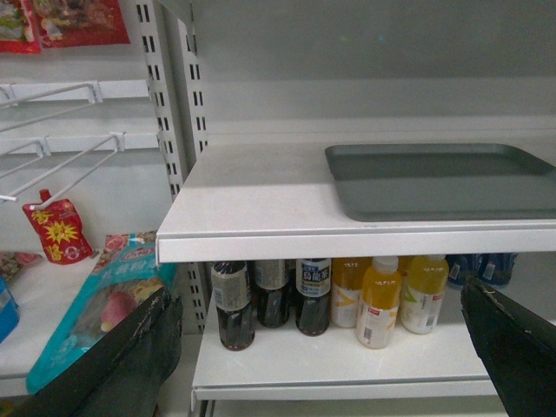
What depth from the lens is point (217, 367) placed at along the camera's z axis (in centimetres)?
60.7

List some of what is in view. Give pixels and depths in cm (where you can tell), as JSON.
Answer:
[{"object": "tray", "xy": [443, 178]}, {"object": "shelf", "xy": [252, 191], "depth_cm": 53.1}]

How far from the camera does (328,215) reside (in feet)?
1.513

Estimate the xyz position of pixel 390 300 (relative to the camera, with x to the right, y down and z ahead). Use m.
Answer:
(0.175, 0.143, 0.575)

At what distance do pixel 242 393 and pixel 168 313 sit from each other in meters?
0.553

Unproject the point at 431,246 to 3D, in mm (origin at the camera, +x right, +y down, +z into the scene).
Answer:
(181, 40, 428)

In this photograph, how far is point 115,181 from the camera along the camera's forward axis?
76.4 centimetres

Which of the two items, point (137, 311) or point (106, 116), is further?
point (106, 116)

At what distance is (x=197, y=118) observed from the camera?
0.709 metres

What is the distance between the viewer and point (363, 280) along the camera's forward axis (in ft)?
1.955

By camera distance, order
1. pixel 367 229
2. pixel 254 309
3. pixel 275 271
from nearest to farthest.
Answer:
pixel 367 229 < pixel 275 271 < pixel 254 309

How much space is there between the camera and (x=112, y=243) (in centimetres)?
80.2

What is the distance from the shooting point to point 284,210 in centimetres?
47.7

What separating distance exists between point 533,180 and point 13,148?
94.2 cm

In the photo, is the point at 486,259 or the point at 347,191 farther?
the point at 486,259

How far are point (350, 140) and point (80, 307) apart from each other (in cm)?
60.7

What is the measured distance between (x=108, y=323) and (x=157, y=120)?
396 mm

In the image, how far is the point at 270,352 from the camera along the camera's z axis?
631 mm
